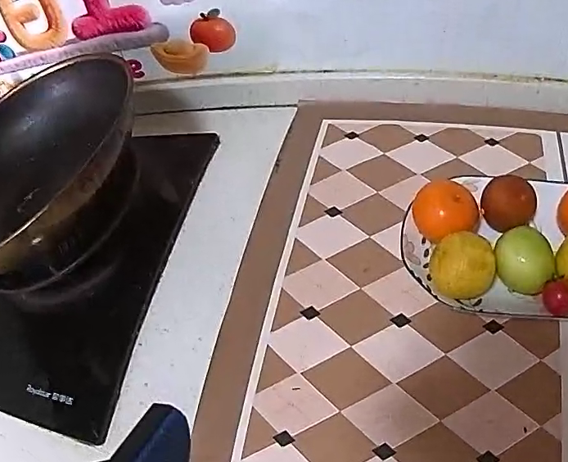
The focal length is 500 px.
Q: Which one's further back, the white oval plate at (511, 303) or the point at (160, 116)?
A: the point at (160, 116)
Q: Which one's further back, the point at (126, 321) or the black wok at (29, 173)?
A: the black wok at (29, 173)
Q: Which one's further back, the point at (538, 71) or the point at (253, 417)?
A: the point at (538, 71)
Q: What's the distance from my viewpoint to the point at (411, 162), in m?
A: around 0.558 meters
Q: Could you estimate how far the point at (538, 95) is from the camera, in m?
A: around 0.551 meters
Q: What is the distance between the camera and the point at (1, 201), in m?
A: around 0.582 meters
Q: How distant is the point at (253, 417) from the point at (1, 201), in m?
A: around 0.431 meters
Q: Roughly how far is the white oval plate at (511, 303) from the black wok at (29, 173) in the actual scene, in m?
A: around 0.593 meters
